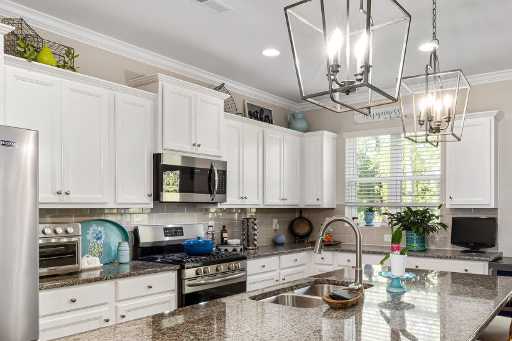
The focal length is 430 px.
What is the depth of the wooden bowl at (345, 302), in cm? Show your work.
Edge pixels: (321, 298), (363, 295)
True span ≈ 17.5 cm
Apparent span = √((363 − 321)² + (298 − 295)²) = 42 px
Distance from the camera = focal length × true span ÷ apparent span = 430 × 17.5 ÷ 42 = 179.2 cm
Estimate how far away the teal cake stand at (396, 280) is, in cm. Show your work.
Edge pixels: (377, 273), (415, 276)
True span ≈ 19.6 cm
Apparent span = √((415 − 377)² + (276 − 273)²) = 38 px
Distance from the camera = focal length × true span ÷ apparent span = 430 × 19.6 ÷ 38 = 221.8 cm
